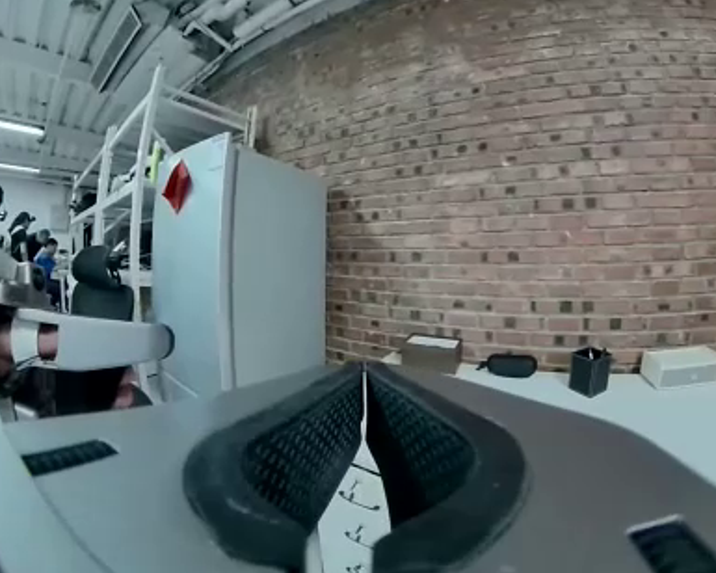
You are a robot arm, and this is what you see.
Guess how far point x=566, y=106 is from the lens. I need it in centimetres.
71.7cm

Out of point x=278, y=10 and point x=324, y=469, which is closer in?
Point x=324, y=469

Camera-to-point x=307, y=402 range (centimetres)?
9.1cm

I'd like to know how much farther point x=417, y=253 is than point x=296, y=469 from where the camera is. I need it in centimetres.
99.7cm

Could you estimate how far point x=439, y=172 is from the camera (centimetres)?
98.8cm

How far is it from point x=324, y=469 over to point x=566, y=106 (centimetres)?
118.6cm

